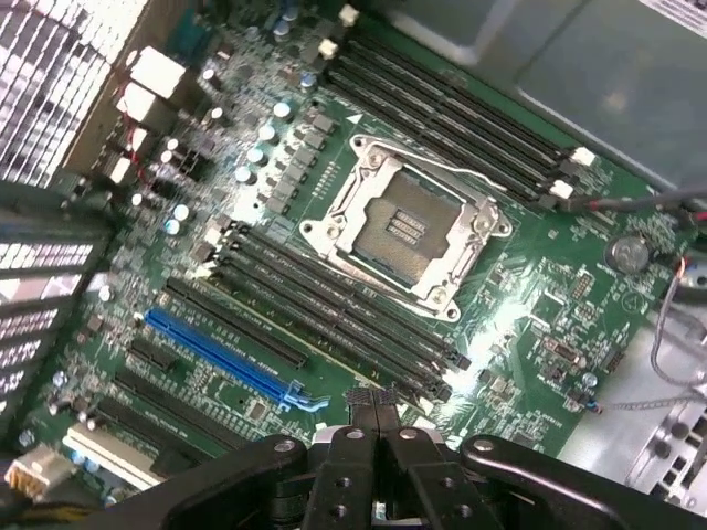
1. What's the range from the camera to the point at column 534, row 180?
The point at column 534, row 180 sits about 9.4 inches away.
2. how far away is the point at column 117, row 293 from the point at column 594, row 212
11.0 inches
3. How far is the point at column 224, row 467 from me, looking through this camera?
Its depth is about 3.5 inches.
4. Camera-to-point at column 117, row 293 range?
It's 10.0 inches away.
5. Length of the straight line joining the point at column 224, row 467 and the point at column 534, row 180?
About 8.5 inches, straight-line.
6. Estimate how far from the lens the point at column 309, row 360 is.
Roughly 9.9 inches from the viewpoint.
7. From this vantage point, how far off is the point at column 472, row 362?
Roughly 9.8 inches from the viewpoint.
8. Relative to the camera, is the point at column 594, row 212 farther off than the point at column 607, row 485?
yes
